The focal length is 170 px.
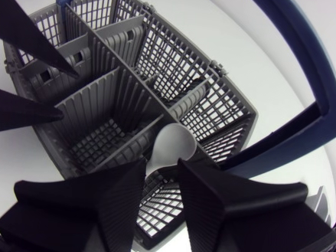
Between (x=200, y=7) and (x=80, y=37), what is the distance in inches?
17.16

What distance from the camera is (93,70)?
170 millimetres

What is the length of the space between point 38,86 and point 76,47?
0.177 ft

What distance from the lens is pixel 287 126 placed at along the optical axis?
0.213 ft

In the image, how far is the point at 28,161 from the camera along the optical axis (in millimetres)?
162

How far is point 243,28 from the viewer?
0.48 m

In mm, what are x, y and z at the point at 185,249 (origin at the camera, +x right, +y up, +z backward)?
(24, -167, -190)

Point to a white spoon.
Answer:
(172, 145)

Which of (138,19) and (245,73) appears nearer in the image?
(138,19)

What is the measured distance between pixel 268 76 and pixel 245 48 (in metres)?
0.10

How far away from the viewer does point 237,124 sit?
17.0cm

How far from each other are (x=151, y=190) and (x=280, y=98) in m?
0.40

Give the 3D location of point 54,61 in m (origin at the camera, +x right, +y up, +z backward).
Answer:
(-0.054, 0.030, -0.065)

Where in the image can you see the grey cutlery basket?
[117, 88]

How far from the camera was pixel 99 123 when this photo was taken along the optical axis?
195 mm

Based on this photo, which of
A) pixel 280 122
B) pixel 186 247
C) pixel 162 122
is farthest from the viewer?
pixel 280 122

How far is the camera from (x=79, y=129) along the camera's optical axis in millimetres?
169

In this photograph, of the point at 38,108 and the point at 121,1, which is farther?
the point at 121,1

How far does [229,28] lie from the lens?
428mm
